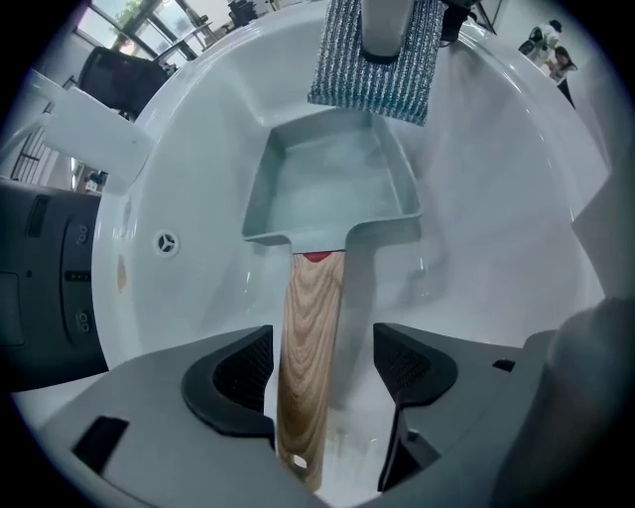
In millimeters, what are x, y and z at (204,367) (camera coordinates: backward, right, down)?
(-36, -39, 39)

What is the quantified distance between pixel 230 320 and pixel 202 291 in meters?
0.046

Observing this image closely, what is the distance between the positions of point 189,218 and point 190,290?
2.98 inches

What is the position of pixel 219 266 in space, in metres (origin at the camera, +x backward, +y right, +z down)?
(-0.163, -0.122, 0.017)

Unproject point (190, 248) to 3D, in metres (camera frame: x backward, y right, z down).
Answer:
(-0.130, -0.137, -0.004)

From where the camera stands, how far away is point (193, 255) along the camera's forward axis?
133 millimetres

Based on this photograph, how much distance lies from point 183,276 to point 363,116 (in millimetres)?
313

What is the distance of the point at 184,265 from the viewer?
0.399 feet

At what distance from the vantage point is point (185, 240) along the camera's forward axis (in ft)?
0.406

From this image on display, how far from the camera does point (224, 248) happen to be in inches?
6.77

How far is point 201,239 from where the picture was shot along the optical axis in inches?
5.64

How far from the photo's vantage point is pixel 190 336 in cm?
11.4

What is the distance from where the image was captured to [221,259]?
0.167m

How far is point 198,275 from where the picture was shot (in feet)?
0.451

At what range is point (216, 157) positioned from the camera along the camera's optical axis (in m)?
0.159

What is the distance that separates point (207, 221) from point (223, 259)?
50 millimetres
